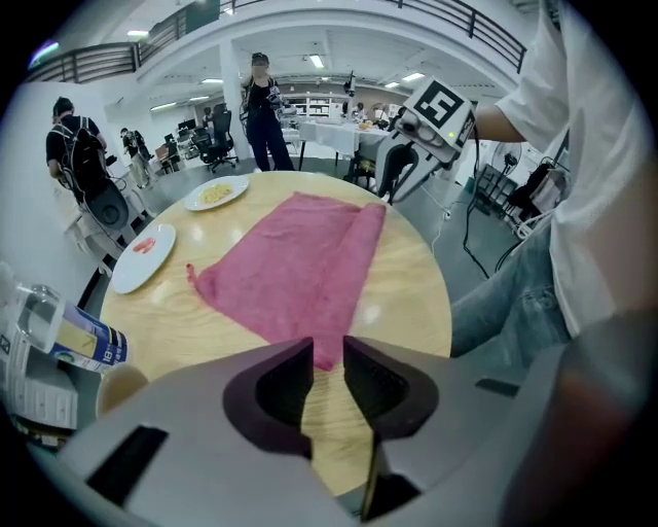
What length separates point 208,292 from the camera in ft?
0.529

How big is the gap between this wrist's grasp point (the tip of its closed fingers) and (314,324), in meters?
0.051

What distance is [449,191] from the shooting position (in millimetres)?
2383

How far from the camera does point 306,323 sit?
0.154m

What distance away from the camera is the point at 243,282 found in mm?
176

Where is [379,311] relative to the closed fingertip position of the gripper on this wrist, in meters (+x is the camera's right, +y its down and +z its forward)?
(0.053, 0.004, 0.060)

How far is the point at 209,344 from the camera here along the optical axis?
0.416 feet

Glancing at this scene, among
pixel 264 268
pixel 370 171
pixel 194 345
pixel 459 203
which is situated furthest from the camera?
pixel 459 203

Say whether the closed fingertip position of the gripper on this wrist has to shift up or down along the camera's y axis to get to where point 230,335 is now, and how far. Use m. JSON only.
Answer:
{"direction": "down", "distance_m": 0.023}

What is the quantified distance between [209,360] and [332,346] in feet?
0.417

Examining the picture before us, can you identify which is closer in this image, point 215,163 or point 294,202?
point 294,202

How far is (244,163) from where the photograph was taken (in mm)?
2538

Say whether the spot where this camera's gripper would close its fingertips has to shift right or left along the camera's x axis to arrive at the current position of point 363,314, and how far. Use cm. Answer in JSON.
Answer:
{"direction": "right", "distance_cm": 3.2}

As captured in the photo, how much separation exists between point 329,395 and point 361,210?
292mm

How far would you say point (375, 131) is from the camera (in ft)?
3.769

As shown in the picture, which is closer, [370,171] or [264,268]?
[264,268]

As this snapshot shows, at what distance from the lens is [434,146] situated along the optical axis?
0.170 meters

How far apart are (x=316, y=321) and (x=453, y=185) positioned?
4229 millimetres

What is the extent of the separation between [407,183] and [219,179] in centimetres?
43.3

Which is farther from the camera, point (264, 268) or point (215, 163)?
point (215, 163)

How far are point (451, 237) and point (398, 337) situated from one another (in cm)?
193.7

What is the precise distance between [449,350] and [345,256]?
0.180 m

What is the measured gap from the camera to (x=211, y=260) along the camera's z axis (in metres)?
0.191

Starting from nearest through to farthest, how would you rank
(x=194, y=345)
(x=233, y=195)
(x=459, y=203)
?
1. (x=194, y=345)
2. (x=233, y=195)
3. (x=459, y=203)

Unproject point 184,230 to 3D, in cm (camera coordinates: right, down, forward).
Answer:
(-26.6, -5.9, 22.5)

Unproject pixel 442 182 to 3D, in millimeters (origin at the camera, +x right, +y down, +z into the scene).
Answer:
(2469, -1699, 2655)

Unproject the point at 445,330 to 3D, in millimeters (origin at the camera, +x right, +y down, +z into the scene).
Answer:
(148, 87, 157)
